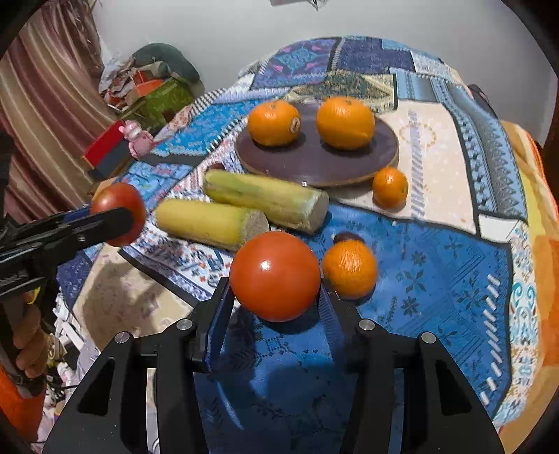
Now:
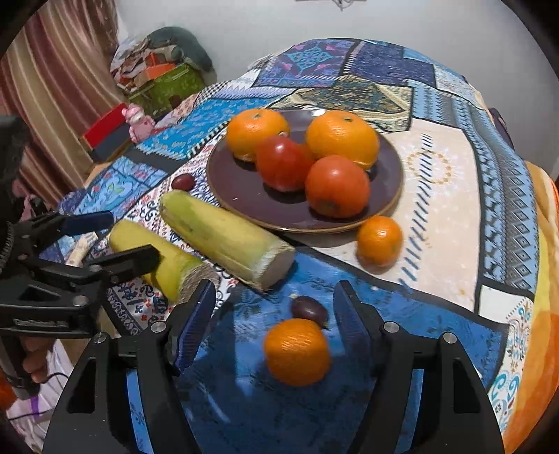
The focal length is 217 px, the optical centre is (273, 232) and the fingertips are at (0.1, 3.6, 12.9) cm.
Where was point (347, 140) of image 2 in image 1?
[350, 117]
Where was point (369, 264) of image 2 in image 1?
[386, 207]
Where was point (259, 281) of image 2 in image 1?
[309, 220]
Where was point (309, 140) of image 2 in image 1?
[319, 121]
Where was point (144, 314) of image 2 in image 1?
[201, 276]
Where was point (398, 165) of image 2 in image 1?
[392, 135]
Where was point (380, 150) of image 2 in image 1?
[377, 125]
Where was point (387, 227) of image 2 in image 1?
[395, 174]
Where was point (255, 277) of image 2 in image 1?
[305, 217]
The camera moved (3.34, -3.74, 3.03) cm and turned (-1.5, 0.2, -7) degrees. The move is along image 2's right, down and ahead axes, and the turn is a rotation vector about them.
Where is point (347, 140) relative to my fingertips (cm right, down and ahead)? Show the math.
Same point in image 1: (350, 117)
Lens distortion: too large to triangulate
Depth by eye ≈ 15.5 cm
Right of the camera ≈ 5.9 cm
Down from the camera ≈ -7.3 cm
Offset = (right, down, depth) - fingertips = (5.9, -7.3, 15.5) - (0.1, 3.6, 12.9) = (5.8, -10.9, 2.6) cm
If I closed now, would that point be between the fingertips? no
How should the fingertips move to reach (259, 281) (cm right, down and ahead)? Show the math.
Same point in image 1: (309, 220)
Lens distortion: small
With the camera's turn undone = (309, 220) rotated by (1.5, -0.2, 7) degrees = (310, 219)
Shift in y = 219 - 281 = -62 px
Pixels from centre = 219 - 232 = -13 px
Depth = (focal length × move down - pixels from centre × move ahead) / shift = (217 × (-3.74) - (-13) × 3.03) / (-62) = (-811.58 - (-39.39)) / (-62) = -772.19 / (-62) = 12.5 cm
Right of the camera = (x - centre x) × depth / focal length = (259 - 273) × 12.5 / 217 = -0.8 cm
Down from the camera = (y - centre y) × depth / focal length = (281 - 232) × 12.5 / 217 = 2.8 cm
Offset = (right, down, depth) - fingertips = (-0.8, 2.8, 12.5) - (0.1, 3.6, 12.9) = (-0.9, -0.8, -0.4) cm
If I closed now, would that point be between the fingertips? yes
